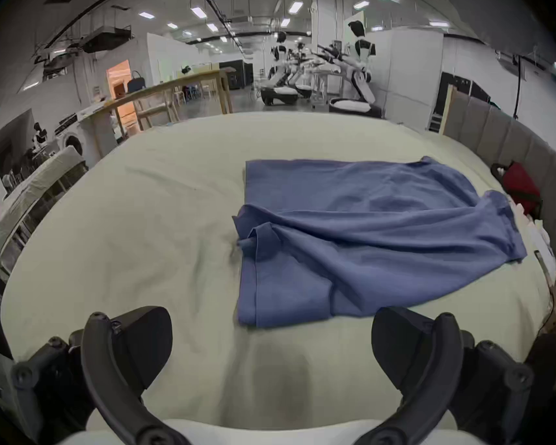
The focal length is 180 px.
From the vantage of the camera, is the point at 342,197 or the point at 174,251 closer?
the point at 174,251

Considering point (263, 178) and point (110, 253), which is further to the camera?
point (263, 178)

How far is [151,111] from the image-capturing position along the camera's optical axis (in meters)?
1.933

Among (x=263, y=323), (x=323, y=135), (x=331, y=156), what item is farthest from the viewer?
(x=323, y=135)

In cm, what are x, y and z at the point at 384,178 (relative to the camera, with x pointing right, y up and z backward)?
(21.4, 8.7, -32.7)

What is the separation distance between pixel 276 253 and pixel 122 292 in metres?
0.204

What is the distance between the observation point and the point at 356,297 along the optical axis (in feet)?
0.549

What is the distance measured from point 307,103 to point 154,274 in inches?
159.07

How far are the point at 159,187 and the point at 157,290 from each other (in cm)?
24.5

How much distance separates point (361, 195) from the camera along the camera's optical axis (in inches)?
11.14

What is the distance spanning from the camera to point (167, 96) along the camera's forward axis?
1929 millimetres

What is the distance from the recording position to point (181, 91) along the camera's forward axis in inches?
173.84

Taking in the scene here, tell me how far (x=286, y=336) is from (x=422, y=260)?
0.618 ft

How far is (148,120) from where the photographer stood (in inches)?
87.25

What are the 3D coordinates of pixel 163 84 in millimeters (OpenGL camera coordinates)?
(-961, 1173, -1068)

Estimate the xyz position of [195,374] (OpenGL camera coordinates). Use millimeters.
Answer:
(-72, -136, -116)

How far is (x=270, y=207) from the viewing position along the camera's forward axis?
0.894ft

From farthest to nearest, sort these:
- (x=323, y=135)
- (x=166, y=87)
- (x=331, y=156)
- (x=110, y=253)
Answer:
1. (x=166, y=87)
2. (x=323, y=135)
3. (x=331, y=156)
4. (x=110, y=253)

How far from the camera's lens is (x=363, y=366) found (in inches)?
4.80

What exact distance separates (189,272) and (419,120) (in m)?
3.185

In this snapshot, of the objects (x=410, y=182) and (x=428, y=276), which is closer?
(x=428, y=276)

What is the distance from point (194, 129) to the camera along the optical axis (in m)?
0.643

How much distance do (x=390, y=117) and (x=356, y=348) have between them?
3.511m
